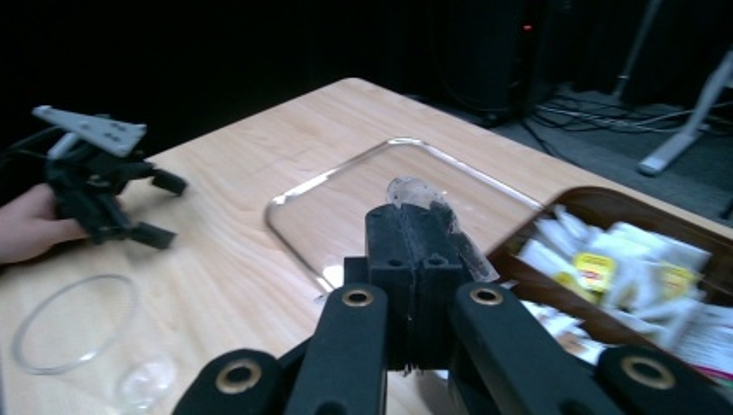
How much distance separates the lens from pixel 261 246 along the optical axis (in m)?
0.405

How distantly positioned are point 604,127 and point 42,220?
2003 millimetres

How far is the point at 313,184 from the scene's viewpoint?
0.481 metres

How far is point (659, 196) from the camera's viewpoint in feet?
4.455

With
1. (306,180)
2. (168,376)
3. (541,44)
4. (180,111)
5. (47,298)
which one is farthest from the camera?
(541,44)

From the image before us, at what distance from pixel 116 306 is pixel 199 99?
1075 millimetres

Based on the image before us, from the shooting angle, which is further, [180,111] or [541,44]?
[541,44]

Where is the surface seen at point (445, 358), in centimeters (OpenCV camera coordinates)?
(1.7, 3.3, 8.1)

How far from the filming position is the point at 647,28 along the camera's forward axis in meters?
1.648

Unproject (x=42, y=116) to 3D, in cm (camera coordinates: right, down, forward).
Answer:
(-27.0, -7.7, 31.1)

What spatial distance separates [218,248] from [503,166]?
363 mm

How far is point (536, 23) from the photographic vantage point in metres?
1.511

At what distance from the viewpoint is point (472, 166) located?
49.0 centimetres

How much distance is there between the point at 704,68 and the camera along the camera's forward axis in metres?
1.659

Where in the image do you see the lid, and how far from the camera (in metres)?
(346, 206), 0.446 metres

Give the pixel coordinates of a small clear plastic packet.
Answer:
(412, 192)

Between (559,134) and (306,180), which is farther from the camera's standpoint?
(559,134)

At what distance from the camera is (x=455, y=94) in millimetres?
1683

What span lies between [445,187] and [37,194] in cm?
44.5

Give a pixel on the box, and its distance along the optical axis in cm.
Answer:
(605,206), 35.2 cm

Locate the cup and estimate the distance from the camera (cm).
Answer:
(76, 334), 33.4 cm
